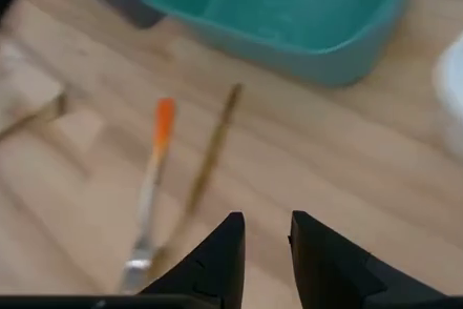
(1) After going 25 cm forward, am I still short of the orange-handled fork? Return a boolean.
Solution: False
(2) Sideways adjustment for the orange-handled fork? A rough figure will do.
Solution: Left: 10 cm.
(3) In camera terms, does the TCP go up or down to point at the orange-handled fork?
Solution: Down.
